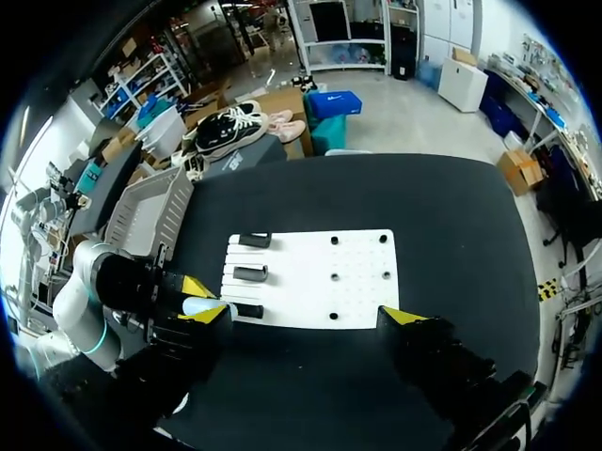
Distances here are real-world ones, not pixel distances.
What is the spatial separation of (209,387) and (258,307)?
210 mm

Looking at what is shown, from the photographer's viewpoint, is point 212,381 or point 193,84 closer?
point 212,381

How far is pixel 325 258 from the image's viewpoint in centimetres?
31.5

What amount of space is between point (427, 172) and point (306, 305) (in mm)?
364

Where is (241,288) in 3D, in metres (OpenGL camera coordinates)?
(-0.110, -0.092, -0.322)

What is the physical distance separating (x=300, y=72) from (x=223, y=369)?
11.227 ft

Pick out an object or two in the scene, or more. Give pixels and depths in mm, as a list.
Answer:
- board [320, 277]: 304 mm

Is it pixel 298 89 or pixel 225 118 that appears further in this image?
pixel 298 89

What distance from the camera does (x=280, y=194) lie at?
0.40 m

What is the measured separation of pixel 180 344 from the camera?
52mm

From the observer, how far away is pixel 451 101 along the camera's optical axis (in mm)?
1487

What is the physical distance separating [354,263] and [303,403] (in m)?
0.25

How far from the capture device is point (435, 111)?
1504 millimetres

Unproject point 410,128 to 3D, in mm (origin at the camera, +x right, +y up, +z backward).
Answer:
(962, 985, -1431)

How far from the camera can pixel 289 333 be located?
0.931 feet

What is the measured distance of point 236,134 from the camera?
24.73 inches

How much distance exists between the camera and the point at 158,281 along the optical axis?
0.636 feet

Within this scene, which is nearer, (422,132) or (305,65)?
(422,132)
